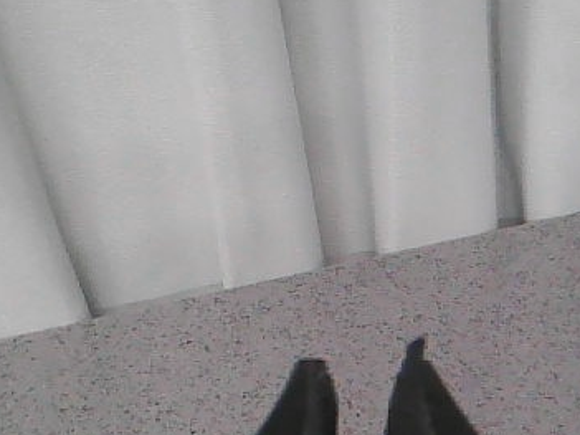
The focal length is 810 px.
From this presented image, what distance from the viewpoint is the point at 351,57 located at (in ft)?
1.654

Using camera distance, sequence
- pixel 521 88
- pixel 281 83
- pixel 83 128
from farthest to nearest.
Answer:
1. pixel 521 88
2. pixel 83 128
3. pixel 281 83

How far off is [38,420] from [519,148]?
0.356 meters

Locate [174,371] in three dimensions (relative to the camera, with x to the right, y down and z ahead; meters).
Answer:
(-0.069, 0.092, 0.503)

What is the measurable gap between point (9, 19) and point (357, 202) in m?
0.249

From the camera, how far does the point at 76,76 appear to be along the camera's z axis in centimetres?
48.6

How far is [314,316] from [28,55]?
231 millimetres

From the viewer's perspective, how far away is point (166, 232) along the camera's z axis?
0.558 metres

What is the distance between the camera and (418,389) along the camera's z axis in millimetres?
101

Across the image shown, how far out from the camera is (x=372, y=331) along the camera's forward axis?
1.680ft

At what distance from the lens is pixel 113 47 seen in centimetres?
48.2

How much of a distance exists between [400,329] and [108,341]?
0.601 ft

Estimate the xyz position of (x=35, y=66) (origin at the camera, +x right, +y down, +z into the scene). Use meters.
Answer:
(-0.143, -0.086, 0.477)

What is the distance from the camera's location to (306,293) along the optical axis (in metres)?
0.546

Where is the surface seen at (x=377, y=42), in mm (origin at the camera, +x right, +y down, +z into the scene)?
(53, -106, 484)

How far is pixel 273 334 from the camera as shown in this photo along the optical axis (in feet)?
1.703

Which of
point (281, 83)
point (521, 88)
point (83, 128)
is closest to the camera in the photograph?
point (281, 83)

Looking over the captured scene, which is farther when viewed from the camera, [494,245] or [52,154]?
[494,245]

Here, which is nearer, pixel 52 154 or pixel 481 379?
pixel 481 379

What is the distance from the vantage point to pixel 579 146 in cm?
55.3

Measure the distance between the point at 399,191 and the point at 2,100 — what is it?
248 mm

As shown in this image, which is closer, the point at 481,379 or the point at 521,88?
the point at 481,379

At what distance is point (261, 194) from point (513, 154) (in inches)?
7.58
